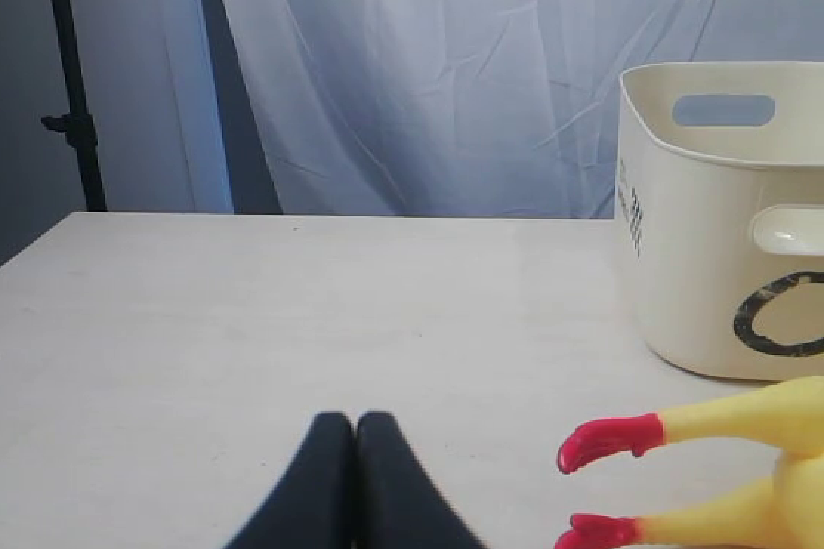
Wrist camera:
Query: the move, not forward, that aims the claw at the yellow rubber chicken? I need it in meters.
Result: 0.182 m to the right; 0.137 m down
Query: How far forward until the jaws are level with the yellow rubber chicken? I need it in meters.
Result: Approximately 0.158 m
